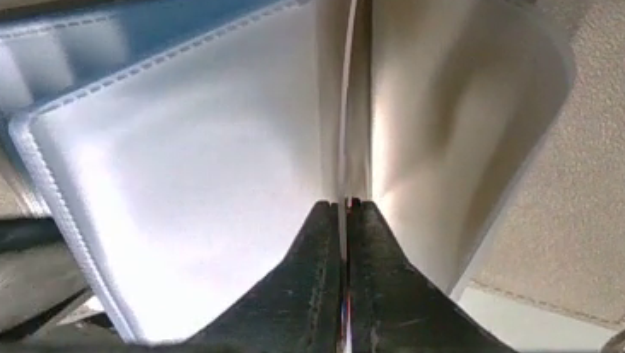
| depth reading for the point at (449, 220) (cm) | 16.6 |
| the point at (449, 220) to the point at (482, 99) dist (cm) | 3.6 |
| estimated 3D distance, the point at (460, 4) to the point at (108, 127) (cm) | 6.5 |
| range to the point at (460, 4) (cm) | 12.6 |
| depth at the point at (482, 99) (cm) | 14.1 |
